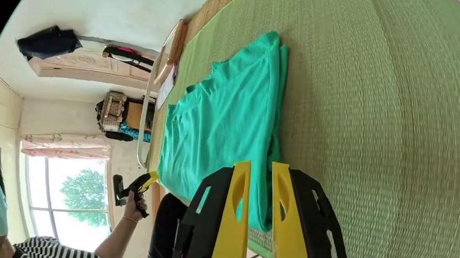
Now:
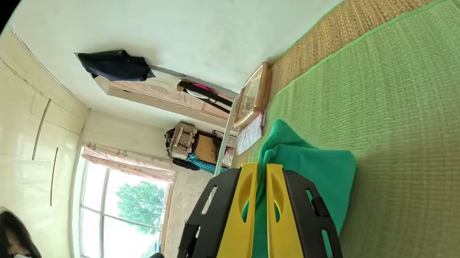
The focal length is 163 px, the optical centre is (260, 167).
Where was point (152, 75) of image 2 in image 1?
[79, 45]
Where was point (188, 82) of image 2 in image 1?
[113, 47]
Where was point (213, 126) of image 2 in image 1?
[142, 91]
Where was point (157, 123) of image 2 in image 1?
[87, 97]
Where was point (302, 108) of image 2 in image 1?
[200, 52]
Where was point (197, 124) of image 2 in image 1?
[125, 90]
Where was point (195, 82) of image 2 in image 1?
[119, 46]
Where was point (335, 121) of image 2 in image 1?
[217, 54]
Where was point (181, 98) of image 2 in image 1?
[108, 65]
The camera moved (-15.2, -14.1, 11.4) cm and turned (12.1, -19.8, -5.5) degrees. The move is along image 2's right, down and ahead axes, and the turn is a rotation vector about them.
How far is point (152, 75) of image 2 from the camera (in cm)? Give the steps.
In image 1: (79, 45)
Lens distortion: too large to triangulate
Estimated depth ≈ 109.6 cm
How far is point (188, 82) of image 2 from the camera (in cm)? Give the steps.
In image 1: (113, 47)
Lens distortion: too large to triangulate
Estimated depth ≈ 129.4 cm
